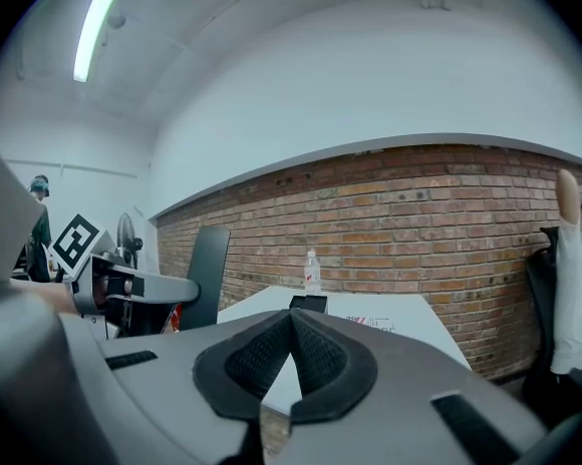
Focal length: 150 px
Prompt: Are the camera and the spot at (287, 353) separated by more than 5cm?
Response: yes

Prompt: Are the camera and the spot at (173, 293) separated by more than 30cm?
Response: no

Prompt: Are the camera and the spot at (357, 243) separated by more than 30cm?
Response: yes

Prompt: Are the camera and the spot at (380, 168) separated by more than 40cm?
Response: yes

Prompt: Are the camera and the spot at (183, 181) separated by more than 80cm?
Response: yes

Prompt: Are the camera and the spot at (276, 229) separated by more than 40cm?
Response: yes

